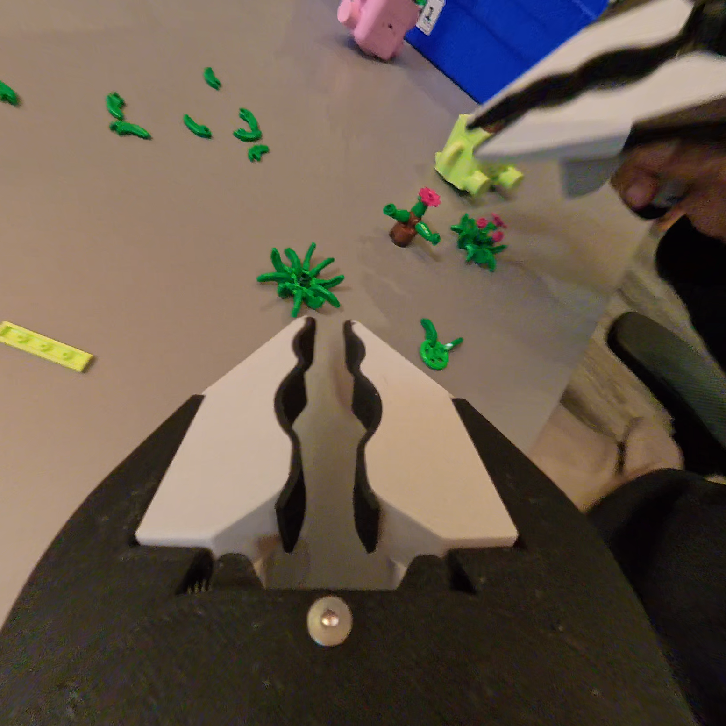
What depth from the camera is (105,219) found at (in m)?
0.171

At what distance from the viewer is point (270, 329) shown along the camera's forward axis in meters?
0.186

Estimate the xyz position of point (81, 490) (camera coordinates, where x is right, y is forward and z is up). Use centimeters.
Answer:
(-9.9, 12.5, -4.5)

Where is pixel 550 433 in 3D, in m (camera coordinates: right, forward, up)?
(0.143, 0.303, -0.055)

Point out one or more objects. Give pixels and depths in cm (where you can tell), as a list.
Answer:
- grey table [81,232]: 16.3 cm
- lime pot [465,162]
- spiky green plant [302,279]: 19.8 cm
- lime plate [43,347]: 13.5 cm

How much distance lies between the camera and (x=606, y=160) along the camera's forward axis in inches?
8.02

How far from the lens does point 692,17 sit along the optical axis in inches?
7.31

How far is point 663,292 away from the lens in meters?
2.067

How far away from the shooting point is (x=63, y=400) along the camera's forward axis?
0.437 ft

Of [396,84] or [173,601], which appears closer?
[173,601]

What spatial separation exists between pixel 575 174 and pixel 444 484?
20.8 centimetres

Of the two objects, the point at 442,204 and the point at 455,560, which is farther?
the point at 442,204

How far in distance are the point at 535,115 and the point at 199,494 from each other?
0.213 metres

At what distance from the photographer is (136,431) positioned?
14.0cm

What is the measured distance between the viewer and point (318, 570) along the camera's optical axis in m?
0.148

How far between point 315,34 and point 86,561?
0.427 metres

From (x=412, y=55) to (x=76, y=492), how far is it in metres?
0.485

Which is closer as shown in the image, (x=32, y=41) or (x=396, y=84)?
(x=32, y=41)
